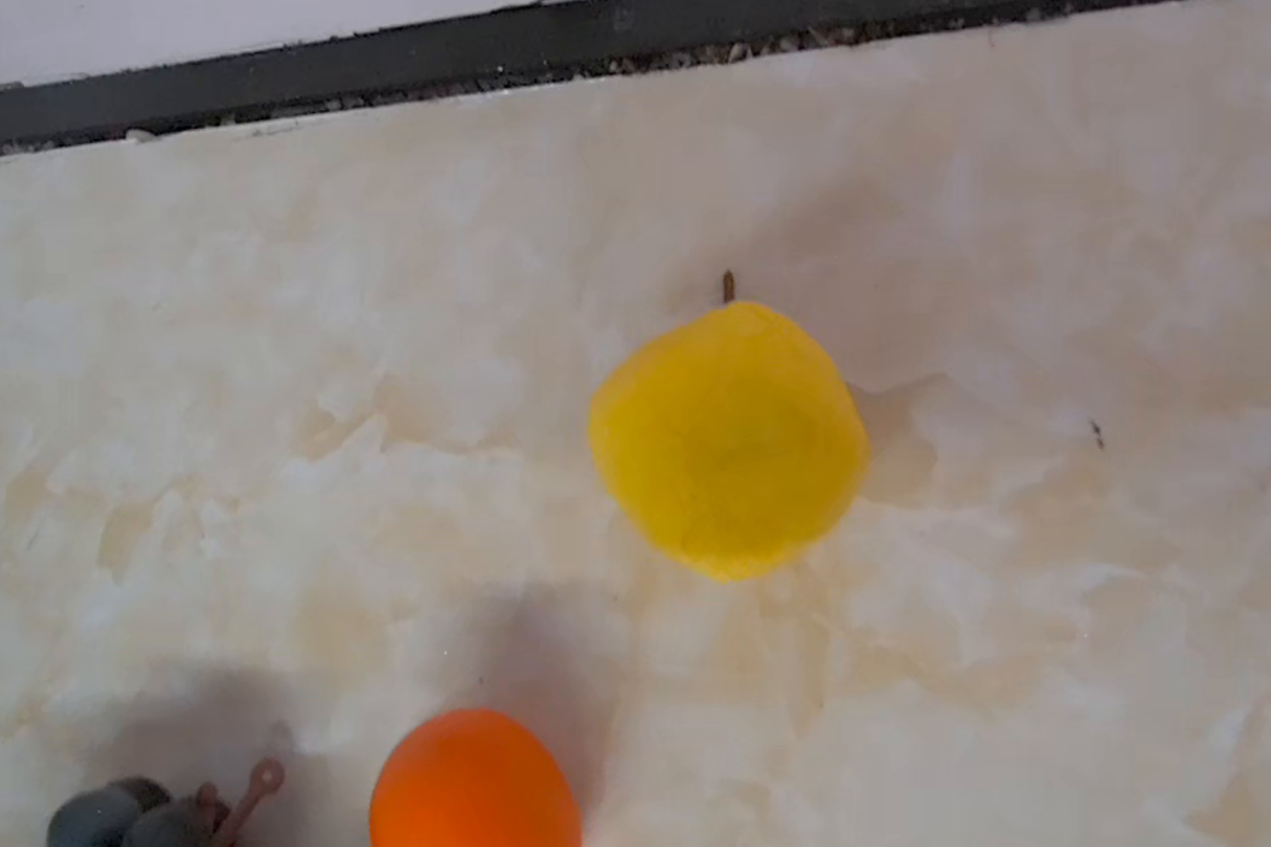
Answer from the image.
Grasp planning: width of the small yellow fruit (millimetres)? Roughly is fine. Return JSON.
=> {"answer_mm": 50}
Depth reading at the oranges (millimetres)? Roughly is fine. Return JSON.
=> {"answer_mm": 184}
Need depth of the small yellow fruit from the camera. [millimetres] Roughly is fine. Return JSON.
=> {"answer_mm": 179}
